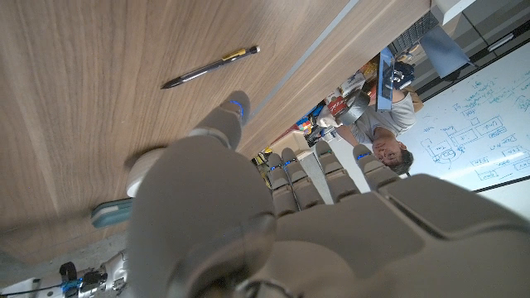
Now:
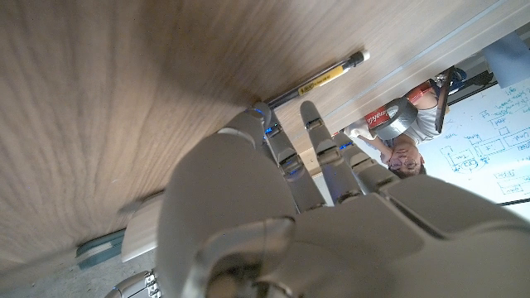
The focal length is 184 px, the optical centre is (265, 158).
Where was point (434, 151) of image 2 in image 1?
[416, 145]
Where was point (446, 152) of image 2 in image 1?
[426, 145]
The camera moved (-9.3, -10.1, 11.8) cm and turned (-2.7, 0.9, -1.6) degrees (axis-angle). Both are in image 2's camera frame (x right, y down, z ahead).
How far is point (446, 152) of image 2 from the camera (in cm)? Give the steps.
Same point in image 1: (426, 145)
Lens distortion: small
Corrected for the turn = (426, 145) rotated by (2.7, -0.9, 1.6) degrees = (422, 141)
Parallax in x = 422 - 446 = -24 px
Pixels from centre = 422 - 265 = 157 px
Depth = (focal length · move right - pixels from centre · move ahead) / parallax = (184 · (-9.3) - 157 · 11.8) / (-24) = (-1711.2 - 1852.6) / (-24) = -3563.8 / (-24) = 148.5 cm
